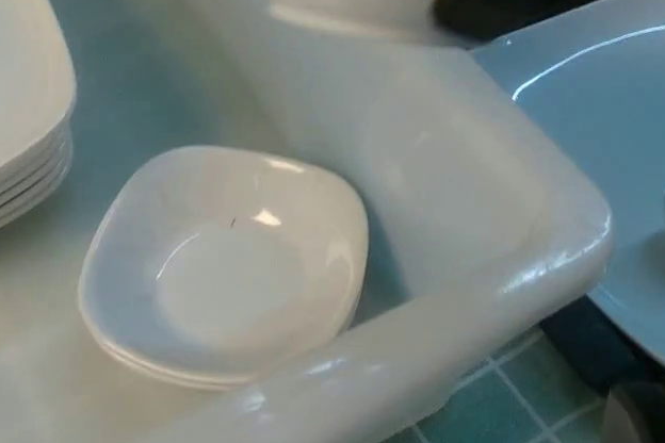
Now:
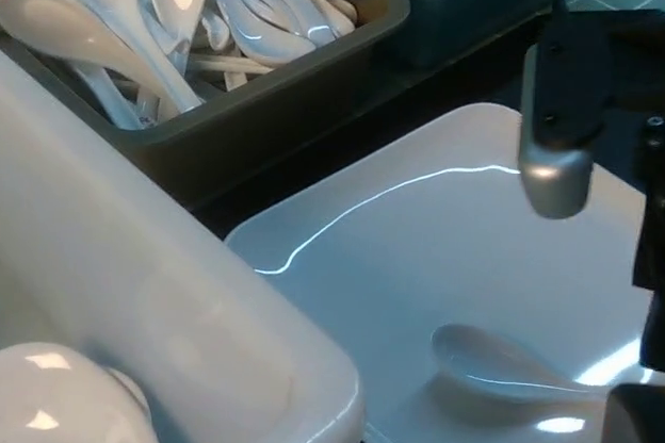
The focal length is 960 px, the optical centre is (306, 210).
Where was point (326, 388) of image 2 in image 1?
[578, 221]
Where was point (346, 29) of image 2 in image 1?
out of view
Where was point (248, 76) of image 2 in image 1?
out of view
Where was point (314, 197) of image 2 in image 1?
[552, 30]
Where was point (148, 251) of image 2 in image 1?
[399, 58]
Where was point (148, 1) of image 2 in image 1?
out of view
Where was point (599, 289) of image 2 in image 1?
out of view
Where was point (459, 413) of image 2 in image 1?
out of view
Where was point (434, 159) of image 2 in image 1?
out of view
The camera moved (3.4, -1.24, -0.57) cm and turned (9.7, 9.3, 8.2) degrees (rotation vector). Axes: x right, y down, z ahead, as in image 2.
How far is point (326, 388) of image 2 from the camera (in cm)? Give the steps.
Same point in image 1: (578, 221)
Lens distortion: small
With the camera's turn undone = (578, 221) rotated by (-9.7, -9.3, -8.2) degrees = (429, 355)
Shift in x = 429 - 326 = 103 px
Pixels from centre = 429 - 306 = 123 px
Depth = (focal length * move right - pixels from centre * move ahead) / shift = (960 * 3.4 - 123 * (-0.57)) / 103 = (3264 - (-70.11)) / 103 = 3334.11 / 103 = 32.4 cm
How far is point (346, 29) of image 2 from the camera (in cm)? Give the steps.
Same point in image 1: out of view, so can't triangulate
Depth by eye ~ 60.7 cm
